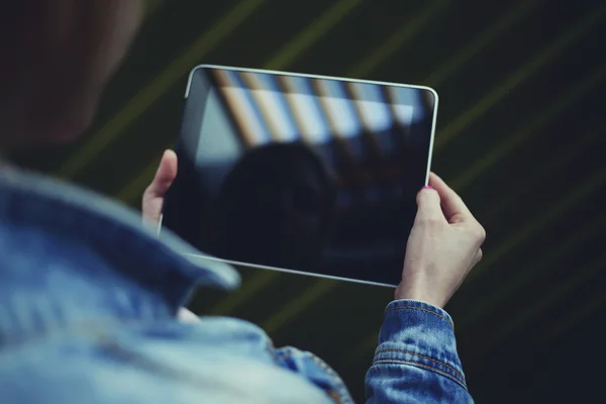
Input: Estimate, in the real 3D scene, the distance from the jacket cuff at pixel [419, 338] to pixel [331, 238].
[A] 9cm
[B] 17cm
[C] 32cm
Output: B
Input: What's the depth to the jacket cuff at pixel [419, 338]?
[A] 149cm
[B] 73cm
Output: B
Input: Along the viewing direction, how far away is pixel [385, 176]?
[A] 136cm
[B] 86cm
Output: B
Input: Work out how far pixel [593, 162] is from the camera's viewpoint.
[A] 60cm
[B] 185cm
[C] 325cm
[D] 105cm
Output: D
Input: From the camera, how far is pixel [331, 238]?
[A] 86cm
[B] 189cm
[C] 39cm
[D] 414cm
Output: A
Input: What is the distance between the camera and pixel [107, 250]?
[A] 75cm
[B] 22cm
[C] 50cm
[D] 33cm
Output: C
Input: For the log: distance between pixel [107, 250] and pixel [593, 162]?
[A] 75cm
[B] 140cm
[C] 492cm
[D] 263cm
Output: A
